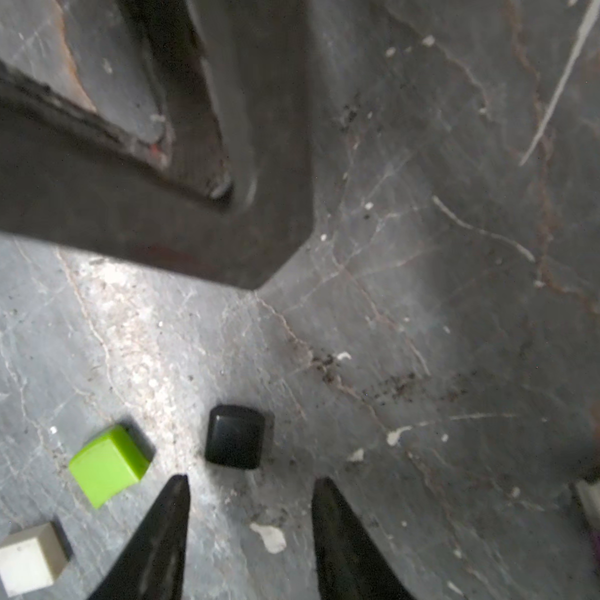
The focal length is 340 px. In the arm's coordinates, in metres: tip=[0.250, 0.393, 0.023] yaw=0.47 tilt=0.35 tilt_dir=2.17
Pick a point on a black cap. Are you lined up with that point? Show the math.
Black cap: at (236, 436)
Going straight down, the gripper lands at: (260, 466)
Error right in the image ~ -0.008 m
Error up in the image ~ 0.012 m
Image right, in the arm's axes = (cos(yaw), sin(yaw)) = (cos(0.47), sin(0.47)) = (0.892, 0.453)
Image up, in the arm's axes = (-sin(yaw), cos(yaw)) = (-0.453, 0.892)
Move = error right * image right + error up * image up = -0.008 * (0.892, 0.453) + 0.012 * (-0.453, 0.892) = (-0.013, 0.007) m
New position = tip + move = (0.250, 0.393) + (-0.013, 0.007) = (0.237, 0.400) m
Length of the move = sqrt((-0.013)**2 + 0.007**2) = 0.015 m
Lined up (within 0.02 m)? 0.015 < 0.02, so yes
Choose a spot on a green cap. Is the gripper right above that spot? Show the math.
Green cap: at (109, 465)
Going straight down, the gripper lands at: (260, 466)
Error right in the image ~ -0.046 m
Error up in the image ~ 0.003 m
Image right, in the arm's axes = (cos(yaw), sin(yaw)) = (cos(0.47), sin(0.47)) = (0.892, 0.453)
Image up, in the arm's axes = (-sin(yaw), cos(yaw)) = (-0.453, 0.892)
Move = error right * image right + error up * image up = -0.046 * (0.892, 0.453) + 0.003 * (-0.453, 0.892) = (-0.042, -0.018) m
New position = tip + move = (0.250, 0.393) + (-0.042, -0.018) = (0.208, 0.375) m
Length of the move = sqrt((-0.042)**2 + (-0.018)**2) = 0.046 m
Lined up (within 0.02 m)? 0.046 >= 0.02, so no
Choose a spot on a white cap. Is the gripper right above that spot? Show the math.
White cap: at (29, 558)
Going straight down, the gripper lands at: (260, 466)
Error right in the image ~ -0.075 m
Error up in the image ~ -0.030 m
Image right, in the arm's axes = (cos(yaw), sin(yaw)) = (cos(0.47), sin(0.47)) = (0.892, 0.453)
Image up, in the arm's axes = (-sin(yaw), cos(yaw)) = (-0.453, 0.892)
Move = error right * image right + error up * image up = -0.075 * (0.892, 0.453) + (-0.030) * (-0.453, 0.892) = (-0.053, -0.061) m
New position = tip + move = (0.250, 0.393) + (-0.053, -0.061) = (0.197, 0.332) m
Length of the move = sqrt((-0.053)**2 + (-0.061)**2) = 0.081 m
Lined up (within 0.02 m)? 0.081 >= 0.02, so no
